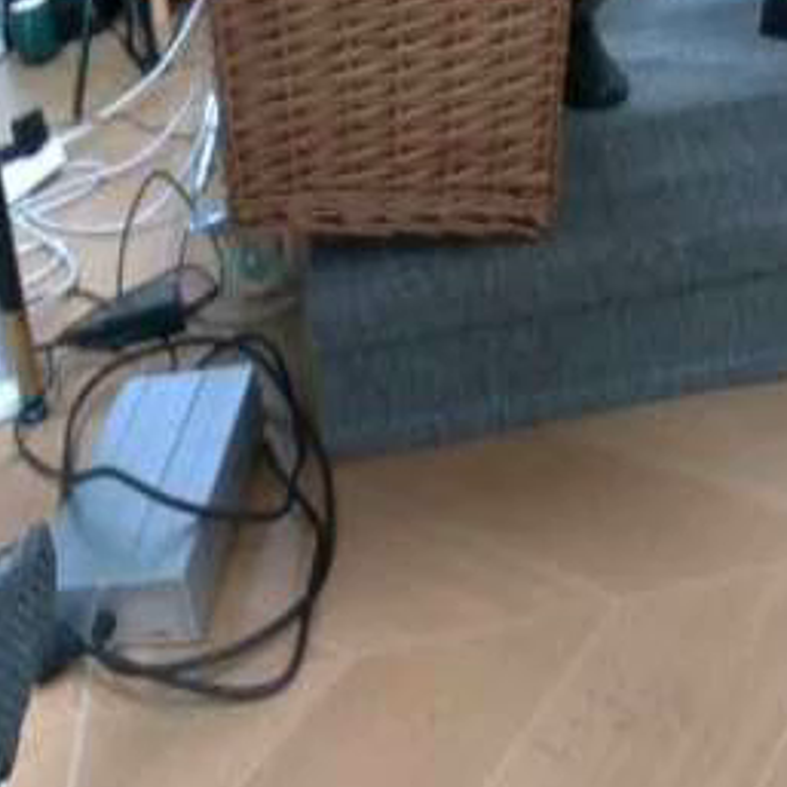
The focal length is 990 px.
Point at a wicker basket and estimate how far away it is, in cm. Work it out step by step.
Location: (390, 68)
Edges: (222, 84), (562, 91)
Span in the image = sqrt((562 - 222)^2 + (91 - 84)^2) = 340 px
Physical span: about 28.6 cm
Depth = focal length * physical span / span in the image = 990 * 28.6 / 340 = 83.3 cm
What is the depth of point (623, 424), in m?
0.887
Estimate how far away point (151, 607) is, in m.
0.759
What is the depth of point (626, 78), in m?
1.131
